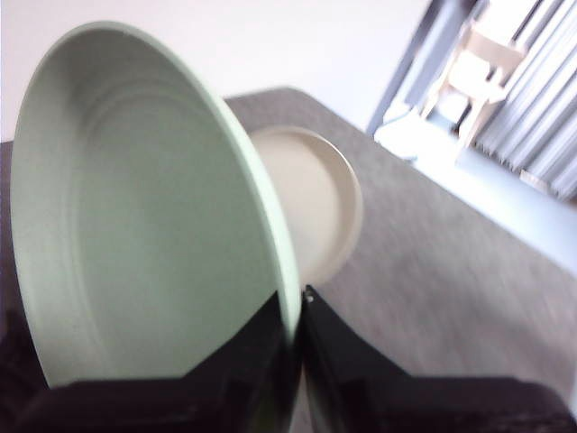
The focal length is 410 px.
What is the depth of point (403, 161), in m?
0.91
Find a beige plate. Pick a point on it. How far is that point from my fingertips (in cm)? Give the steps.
Where the fingertips would meet: pixel (295, 299), depth ≈ 13.3 cm
Beige plate: pixel (311, 207), depth ≈ 49.7 cm
Ahead = object depth - fingertip depth = 49.7 - 13.3 = 36.4 cm
Right of the fingertips ≈ 2.0 cm
Down from the fingertips ≈ -3.8 cm
Distance = sqrt(ahead^2 + right^2 + down^2) = sqrt(36.4^2 + 2.0^2 + (-3.8)^2) = 36.7 cm
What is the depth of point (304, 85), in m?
1.08
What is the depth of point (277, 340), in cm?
9.6
